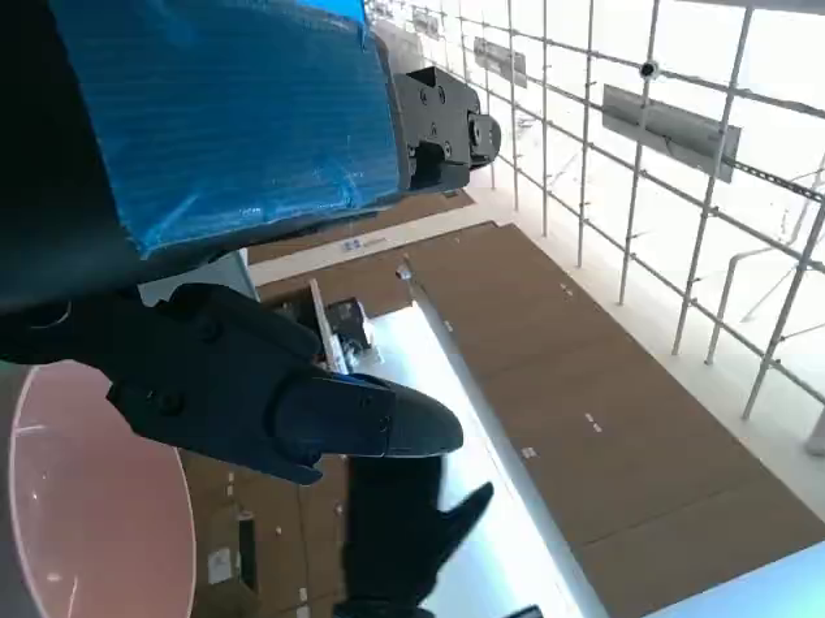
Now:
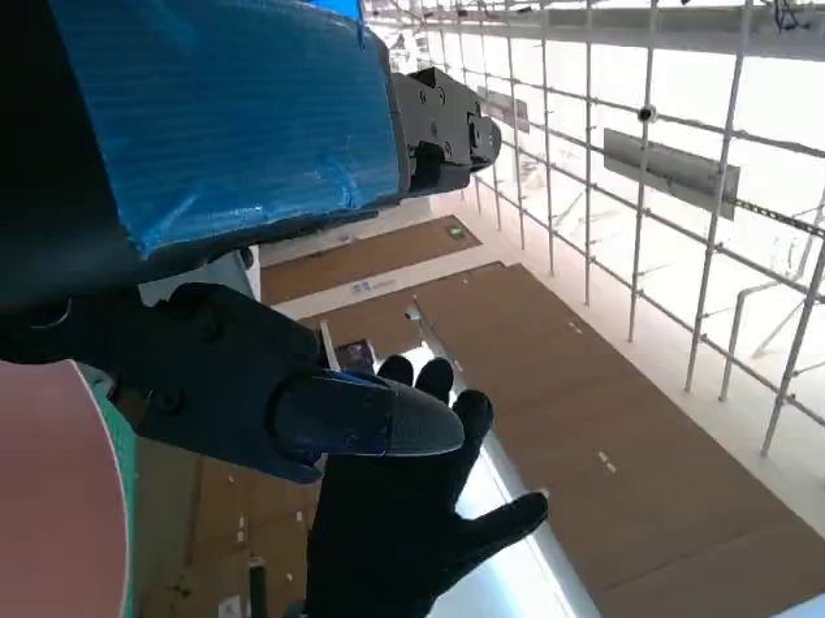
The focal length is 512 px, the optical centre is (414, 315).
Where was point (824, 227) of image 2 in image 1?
[822, 191]
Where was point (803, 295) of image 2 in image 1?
[795, 261]
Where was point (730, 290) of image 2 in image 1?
[723, 255]
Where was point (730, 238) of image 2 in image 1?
[726, 202]
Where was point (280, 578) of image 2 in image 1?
[269, 531]
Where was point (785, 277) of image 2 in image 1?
[778, 242]
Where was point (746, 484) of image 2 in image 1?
[727, 446]
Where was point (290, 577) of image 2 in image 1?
[280, 530]
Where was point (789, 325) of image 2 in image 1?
[779, 291]
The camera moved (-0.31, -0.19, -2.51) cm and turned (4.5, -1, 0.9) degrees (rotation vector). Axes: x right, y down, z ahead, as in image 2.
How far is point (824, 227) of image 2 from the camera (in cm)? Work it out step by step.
Same point in image 1: (822, 191)
Lens distortion: small
Without the rotation = (822, 191) rotated by (-4.5, 1, -0.9) degrees = (828, 225)
Parallax in x = 828 − 824 = 4 px, too small to triangulate
Estimated depth ≈ 225.2 cm
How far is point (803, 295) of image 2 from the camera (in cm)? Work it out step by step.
Same point in image 1: (795, 261)
Lens distortion: small
Without the rotation = (795, 261) rotated by (-4.5, 1, -0.9) degrees = (806, 295)
Parallax in x = 806 − 803 = 3 px, too small to triangulate
Estimated depth ≈ 240.5 cm
